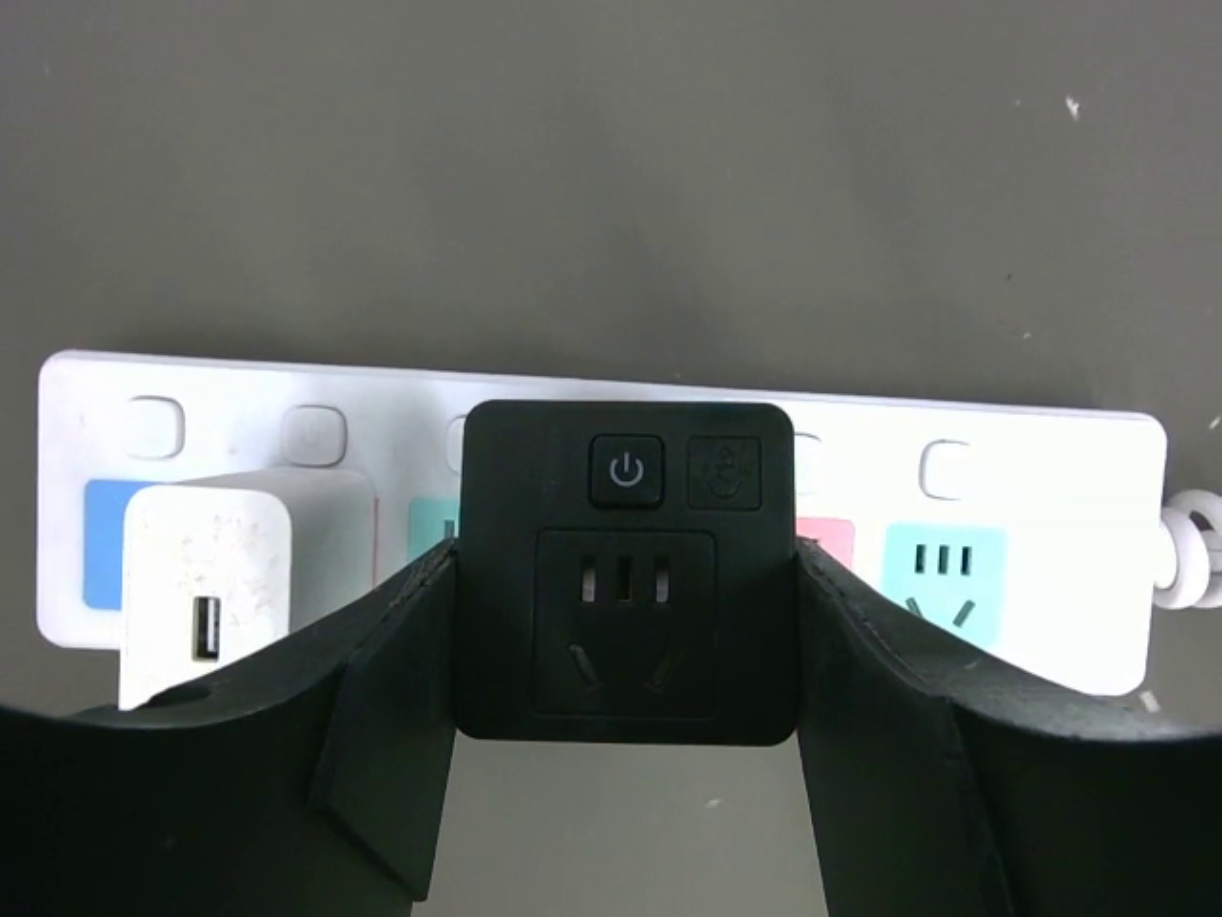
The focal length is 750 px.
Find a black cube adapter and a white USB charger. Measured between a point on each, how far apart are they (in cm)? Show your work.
Black cube adapter: at (625, 612), depth ≈ 12.1 cm
White USB charger: at (235, 558), depth ≈ 13.7 cm
Offset in the image plane ≈ 7.2 cm
Depth offset = 13.7 − 12.1 = 1.6 cm
Distance = √(offset in the image plane² + depth offset²) = √(7.2² + 1.6²) = 7.4 cm
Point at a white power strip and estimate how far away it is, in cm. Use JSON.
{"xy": [1003, 520], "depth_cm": 19.4}
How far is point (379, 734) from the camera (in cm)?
9.4
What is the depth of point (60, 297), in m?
0.21
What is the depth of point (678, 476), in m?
0.12
